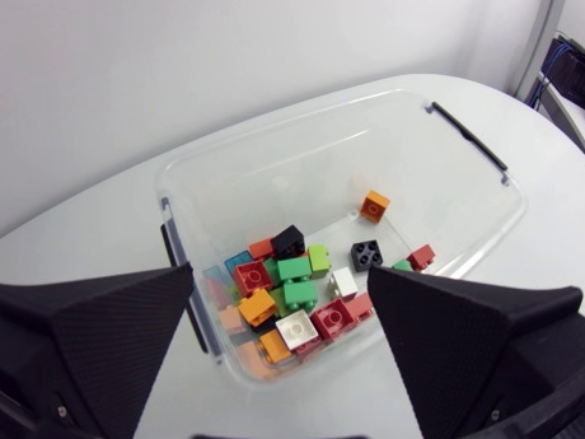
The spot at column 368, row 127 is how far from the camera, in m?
0.291 m
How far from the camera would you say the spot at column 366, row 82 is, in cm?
62.5 cm
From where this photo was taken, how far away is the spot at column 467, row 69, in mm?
816 mm
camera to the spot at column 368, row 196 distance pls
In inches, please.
14.7 in
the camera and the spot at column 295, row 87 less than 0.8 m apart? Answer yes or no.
yes
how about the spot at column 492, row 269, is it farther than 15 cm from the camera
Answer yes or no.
yes
